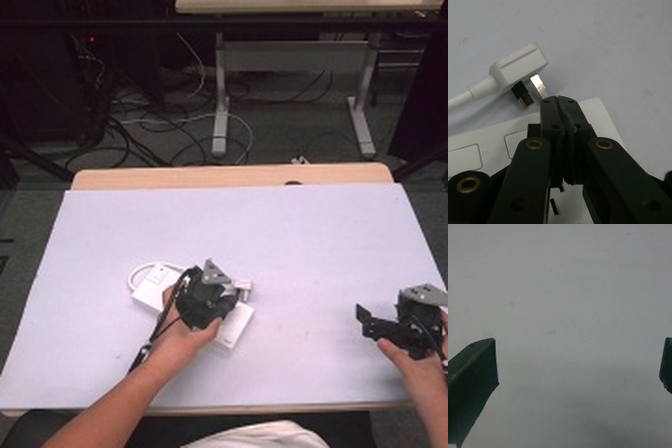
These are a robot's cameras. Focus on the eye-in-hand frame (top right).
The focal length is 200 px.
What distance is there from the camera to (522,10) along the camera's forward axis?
187mm

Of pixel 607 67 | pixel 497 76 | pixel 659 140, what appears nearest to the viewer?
pixel 497 76

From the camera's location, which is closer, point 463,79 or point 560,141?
point 560,141

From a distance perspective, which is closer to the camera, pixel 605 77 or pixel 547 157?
pixel 547 157

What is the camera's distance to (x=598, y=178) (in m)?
0.065

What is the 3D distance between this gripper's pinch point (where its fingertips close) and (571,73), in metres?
0.060

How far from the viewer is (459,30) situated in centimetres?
17.0

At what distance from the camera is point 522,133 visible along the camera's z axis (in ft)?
0.362

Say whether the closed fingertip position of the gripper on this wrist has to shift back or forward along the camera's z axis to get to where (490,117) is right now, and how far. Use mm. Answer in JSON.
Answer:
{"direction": "forward", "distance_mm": 27}

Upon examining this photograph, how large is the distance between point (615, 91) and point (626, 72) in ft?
0.073

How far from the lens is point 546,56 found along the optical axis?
166mm

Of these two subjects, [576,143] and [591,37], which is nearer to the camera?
[576,143]

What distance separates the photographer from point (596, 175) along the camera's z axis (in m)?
0.066

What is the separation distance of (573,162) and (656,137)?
0.092 metres

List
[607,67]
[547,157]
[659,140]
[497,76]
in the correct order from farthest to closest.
[607,67] > [659,140] > [497,76] > [547,157]

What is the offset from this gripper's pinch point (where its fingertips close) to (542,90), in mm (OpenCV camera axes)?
(-13, -17, 28)

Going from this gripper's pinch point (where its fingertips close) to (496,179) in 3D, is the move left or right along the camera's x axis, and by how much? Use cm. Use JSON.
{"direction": "left", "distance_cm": 2.2}

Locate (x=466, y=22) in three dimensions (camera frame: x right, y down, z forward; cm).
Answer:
(-8.4, -8.1, 17.5)

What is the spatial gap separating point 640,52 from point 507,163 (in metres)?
0.146

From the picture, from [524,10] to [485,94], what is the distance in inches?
4.14

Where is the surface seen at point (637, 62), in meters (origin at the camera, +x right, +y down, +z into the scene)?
(0.065, -0.042, 0.174)

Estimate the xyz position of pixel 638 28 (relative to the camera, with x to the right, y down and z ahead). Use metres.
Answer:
(0.072, -0.077, 0.192)

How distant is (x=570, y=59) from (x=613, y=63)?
3.6 cm

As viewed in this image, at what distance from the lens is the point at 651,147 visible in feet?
0.472

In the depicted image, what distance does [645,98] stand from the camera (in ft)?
0.525

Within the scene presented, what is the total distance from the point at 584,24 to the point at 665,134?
115mm

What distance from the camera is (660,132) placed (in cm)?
15.0
